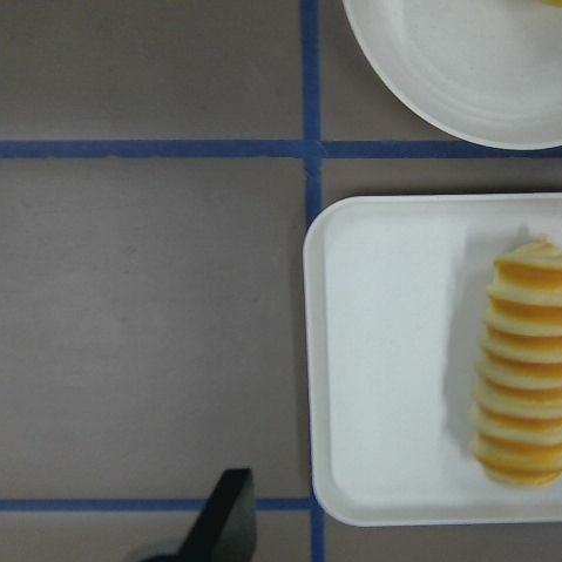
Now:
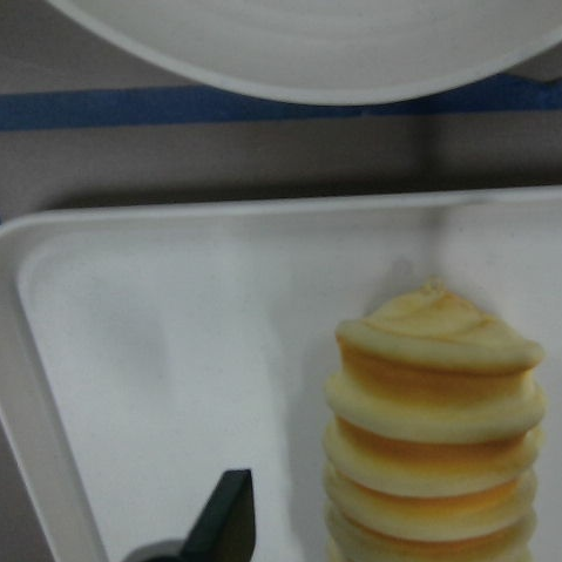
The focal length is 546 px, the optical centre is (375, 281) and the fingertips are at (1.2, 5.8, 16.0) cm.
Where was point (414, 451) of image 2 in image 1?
[539, 312]
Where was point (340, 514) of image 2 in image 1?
[490, 359]
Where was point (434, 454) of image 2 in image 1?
[548, 313]
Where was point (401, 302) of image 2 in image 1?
[527, 245]
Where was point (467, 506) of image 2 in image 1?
[561, 345]
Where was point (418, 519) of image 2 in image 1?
[537, 350]
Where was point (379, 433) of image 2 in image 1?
[522, 303]
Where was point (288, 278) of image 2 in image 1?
[466, 236]
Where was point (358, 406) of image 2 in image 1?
[510, 291]
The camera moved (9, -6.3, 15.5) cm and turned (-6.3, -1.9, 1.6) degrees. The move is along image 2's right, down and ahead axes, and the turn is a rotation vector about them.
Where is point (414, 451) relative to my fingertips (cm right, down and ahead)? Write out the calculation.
Same point in image 1: (539, 312)
Lens distortion: small
Without the rotation = (539, 312) rotated by (6.3, 1.9, -1.6) degrees = (559, 247)
Disparity in y = 247 - 451 = -204 px
Pixels from centre = 247 - 281 = -34 px
Depth = (focal length * move down - pixels from centre * move ahead) / disparity = (546 * (-6.3) - (-34) * 15.5) / (-204) = (-3439.8 - (-527)) / (-204) = -2912.8 / (-204) = 14.3 cm
Right of the camera = (x - centre x) * depth / focal length = (414 - 375) * 14.3 / 546 = 1.0 cm
Down from the camera = (y - centre y) * depth / focal length = (451 - 281) * 14.3 / 546 = 4.5 cm
From the fingertips = (right, down, depth) - fingertips = (1.0, 4.5, 14.3) - (1.2, 5.8, 16.0) = (-0.2, -1.3, -1.7) cm
Would the fingertips close on that exact spot? maybe
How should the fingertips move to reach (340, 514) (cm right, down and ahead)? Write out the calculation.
Same point in image 1: (490, 359)
Lens distortion: small
Without the rotation = (490, 359) rotated by (6.3, 1.9, -1.6) degrees = (509, 295)
Disparity in y = 295 - 514 = -219 px
Pixels from centre = 295 - 281 = 14 px
Depth = (focal length * move down - pixels from centre * move ahead) / disparity = (546 * (-6.3) - 14 * 15.5) / (-219) = (-3439.8 - 217) / (-219) = -3656.8 / (-219) = 16.7 cm
Right of the camera = (x - centre x) * depth / focal length = (340 - 375) * 16.7 / 546 = -1.1 cm
Down from the camera = (y - centre y) * depth / focal length = (514 - 281) * 16.7 / 546 = 7.1 cm
From the fingertips = (right, down, depth) - fingertips = (-1.1, 7.1, 16.7) - (1.2, 5.8, 16.0) = (-2.3, 1.3, 0.7) cm
Would the fingertips close on that exact spot? maybe
